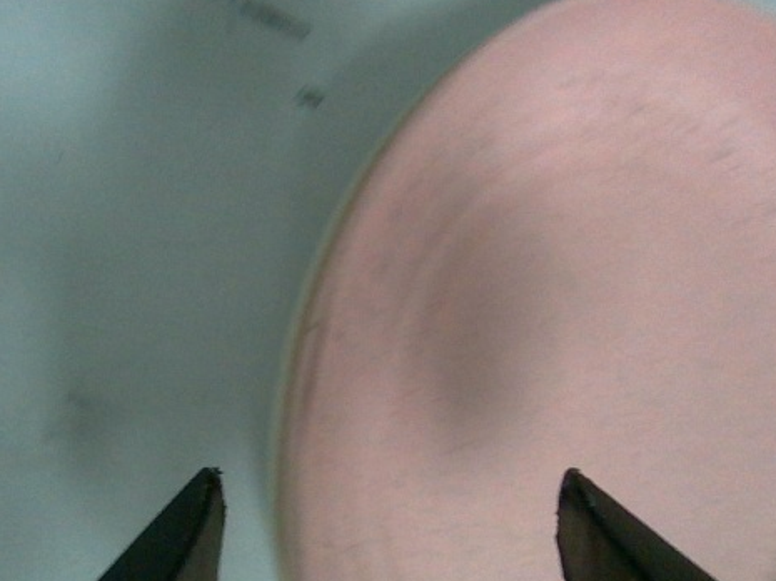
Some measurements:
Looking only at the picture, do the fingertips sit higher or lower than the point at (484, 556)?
Higher.

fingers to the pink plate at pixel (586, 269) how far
Approx. 10.9 cm.

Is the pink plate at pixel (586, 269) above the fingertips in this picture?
Yes.

